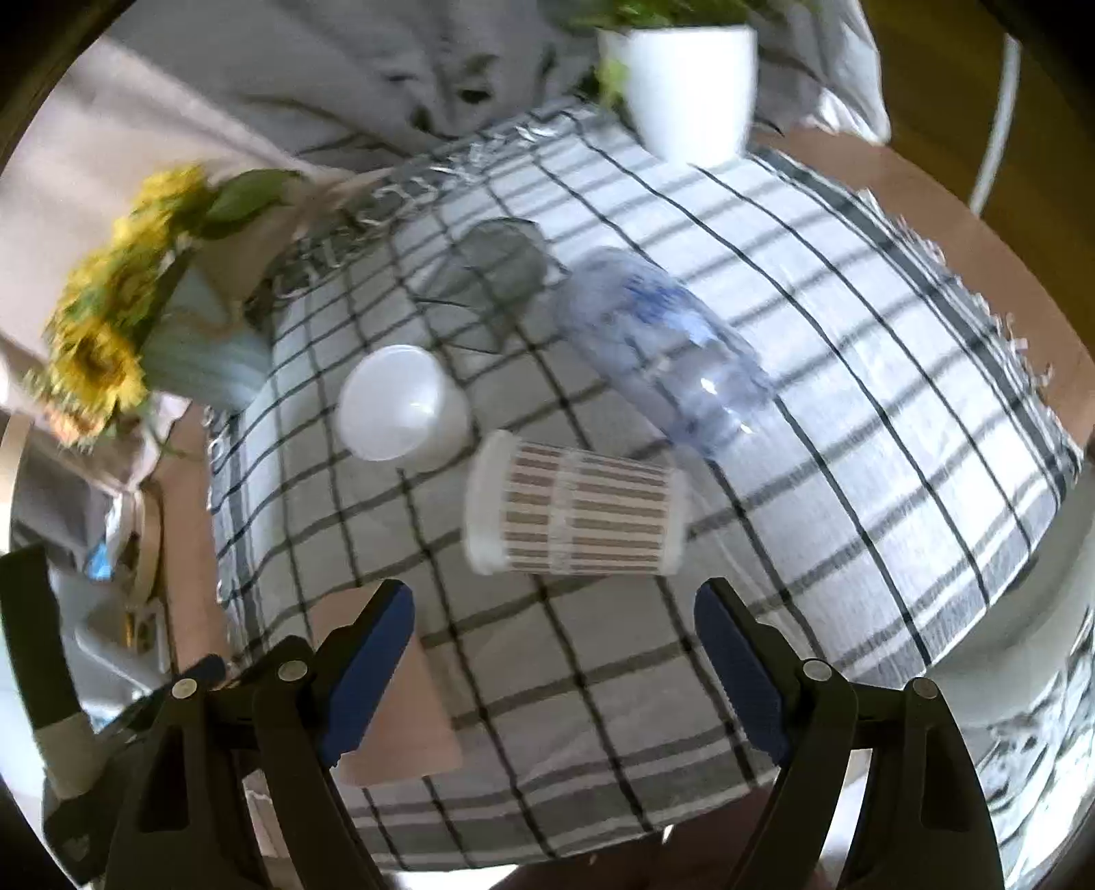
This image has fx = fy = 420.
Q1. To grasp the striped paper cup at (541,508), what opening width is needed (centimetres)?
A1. That'd be about 5.5 cm.

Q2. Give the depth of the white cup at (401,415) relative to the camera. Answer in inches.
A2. Roughly 8.4 in.

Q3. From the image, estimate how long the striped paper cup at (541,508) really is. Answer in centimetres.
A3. Looks like 9.2 cm.

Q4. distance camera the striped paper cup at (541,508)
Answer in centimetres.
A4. It's about 17.3 cm away.

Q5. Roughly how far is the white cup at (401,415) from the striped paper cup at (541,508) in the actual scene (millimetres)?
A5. roughly 97 mm

